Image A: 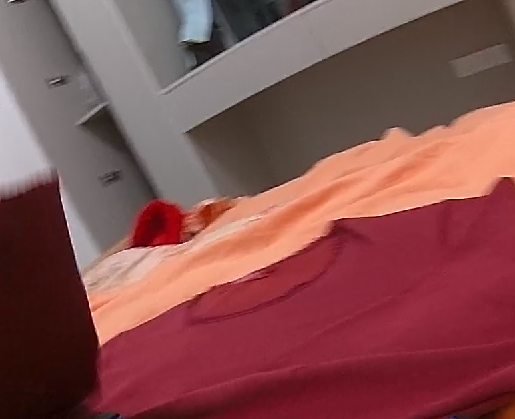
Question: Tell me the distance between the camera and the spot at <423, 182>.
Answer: 0.54 m

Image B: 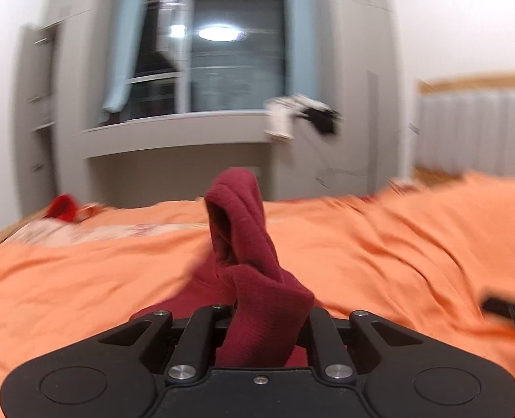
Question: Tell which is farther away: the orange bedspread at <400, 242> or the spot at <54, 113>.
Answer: the spot at <54, 113>

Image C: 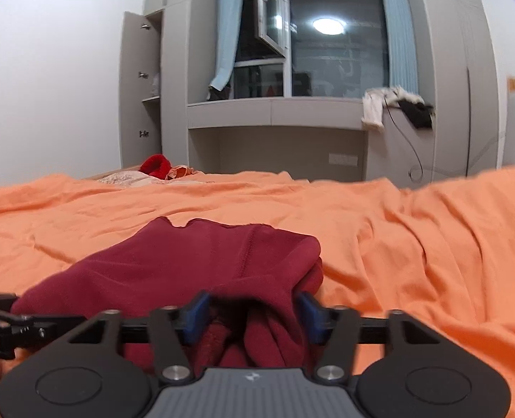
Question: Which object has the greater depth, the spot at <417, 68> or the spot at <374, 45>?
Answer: the spot at <374, 45>

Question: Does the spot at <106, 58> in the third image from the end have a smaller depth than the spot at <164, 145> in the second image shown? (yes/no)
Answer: no

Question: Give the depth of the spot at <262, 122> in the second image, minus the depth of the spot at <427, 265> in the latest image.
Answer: 1.59 m

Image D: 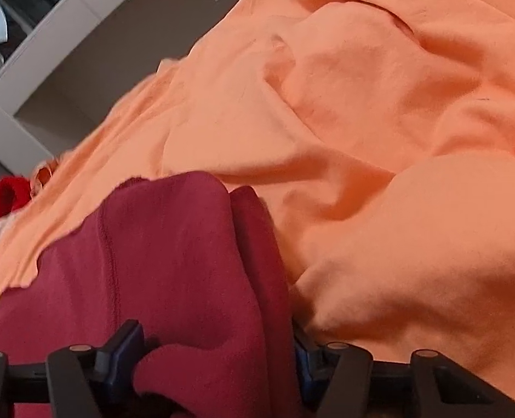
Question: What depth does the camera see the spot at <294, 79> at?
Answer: 0.26 m

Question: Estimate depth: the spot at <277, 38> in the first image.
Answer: 1.90 m

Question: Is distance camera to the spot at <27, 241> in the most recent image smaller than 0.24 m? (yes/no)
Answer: no

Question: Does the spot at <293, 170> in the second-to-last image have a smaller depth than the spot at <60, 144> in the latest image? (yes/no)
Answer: no

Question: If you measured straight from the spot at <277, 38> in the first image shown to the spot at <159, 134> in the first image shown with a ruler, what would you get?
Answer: 0.72 m

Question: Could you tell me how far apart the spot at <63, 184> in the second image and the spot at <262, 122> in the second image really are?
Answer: 1.64 m

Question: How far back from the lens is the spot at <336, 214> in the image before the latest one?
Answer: 0.49 m

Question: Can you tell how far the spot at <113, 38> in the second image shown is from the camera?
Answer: 1.89 m

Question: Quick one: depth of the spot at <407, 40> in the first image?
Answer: 2.21 m

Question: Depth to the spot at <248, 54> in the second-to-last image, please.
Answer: 2.49 m

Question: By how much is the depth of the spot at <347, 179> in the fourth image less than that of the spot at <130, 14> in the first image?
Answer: 2.00 m

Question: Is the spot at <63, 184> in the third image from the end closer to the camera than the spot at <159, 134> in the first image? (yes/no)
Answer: yes

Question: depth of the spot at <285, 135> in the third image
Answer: 2.45 m

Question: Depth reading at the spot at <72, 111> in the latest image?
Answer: 2.31 m

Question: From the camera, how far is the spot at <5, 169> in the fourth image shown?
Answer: 2.28 m

